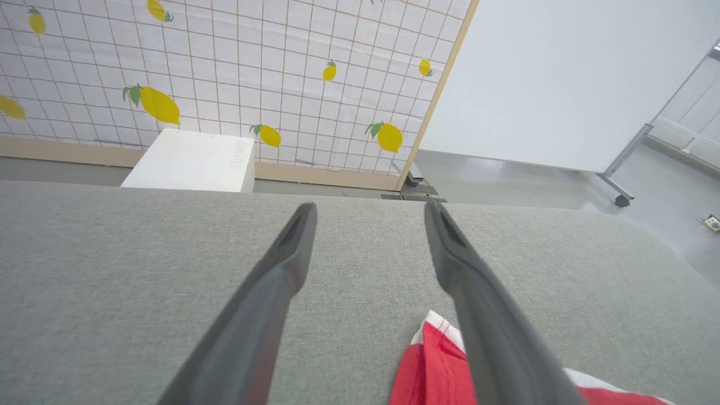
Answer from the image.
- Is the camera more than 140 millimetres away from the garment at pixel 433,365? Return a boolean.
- true
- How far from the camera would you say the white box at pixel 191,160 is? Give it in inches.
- I'd say 23.2 inches.
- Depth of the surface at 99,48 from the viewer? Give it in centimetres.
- I'd estimate 51.6 centimetres.
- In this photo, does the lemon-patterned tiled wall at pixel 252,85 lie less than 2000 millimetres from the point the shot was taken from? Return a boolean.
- true
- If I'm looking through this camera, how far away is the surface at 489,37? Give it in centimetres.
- The camera is 78.4 centimetres from the surface at 489,37.
